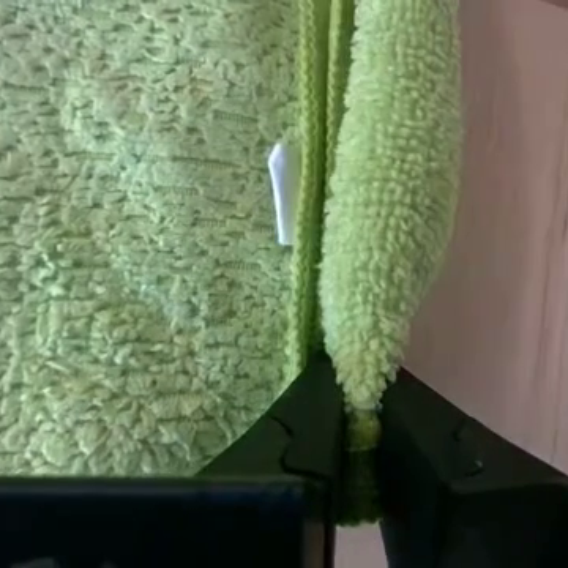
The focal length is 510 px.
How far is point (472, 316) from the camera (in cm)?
11.5
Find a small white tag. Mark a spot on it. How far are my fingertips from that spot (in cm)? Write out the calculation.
Where the fingertips would meet: at (361, 377), depth ≈ 11.0 cm
Small white tag: at (280, 171), depth ≈ 10.4 cm
Ahead = object depth - fingertip depth = 10.4 - 11.0 = -0.6 cm
Right of the fingertips ≈ -1.7 cm
Down from the fingertips ≈ -4.3 cm
Straight-line distance = √(ahead² + right² + down²) = √((-0.6)² + (-1.7)² + (-4.3)²) = 4.7 cm
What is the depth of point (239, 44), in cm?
10.2
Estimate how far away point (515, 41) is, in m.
0.12
